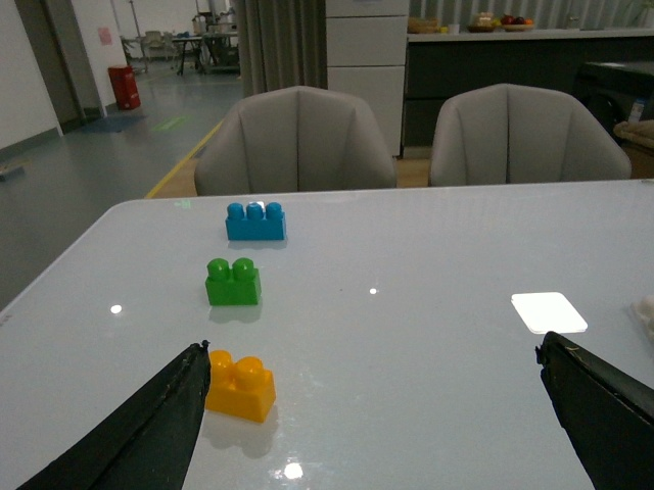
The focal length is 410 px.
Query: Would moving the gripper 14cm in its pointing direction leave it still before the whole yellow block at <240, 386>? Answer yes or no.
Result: Yes
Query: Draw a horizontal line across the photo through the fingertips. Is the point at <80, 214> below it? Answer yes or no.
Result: No
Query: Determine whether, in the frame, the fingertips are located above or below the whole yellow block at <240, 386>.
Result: Above
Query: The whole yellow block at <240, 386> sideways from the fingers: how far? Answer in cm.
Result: Left 8.6cm
